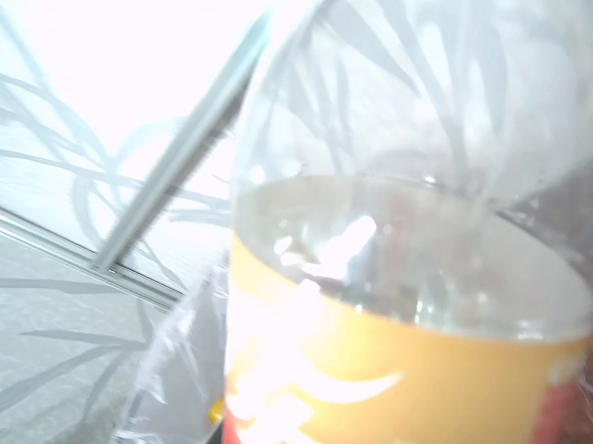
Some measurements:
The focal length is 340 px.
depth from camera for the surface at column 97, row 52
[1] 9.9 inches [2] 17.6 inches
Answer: 2
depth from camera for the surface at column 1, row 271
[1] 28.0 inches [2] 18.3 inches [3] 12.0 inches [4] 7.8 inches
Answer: 1
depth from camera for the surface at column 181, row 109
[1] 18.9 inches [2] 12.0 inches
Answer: 1
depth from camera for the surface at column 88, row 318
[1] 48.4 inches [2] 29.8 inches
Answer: 2
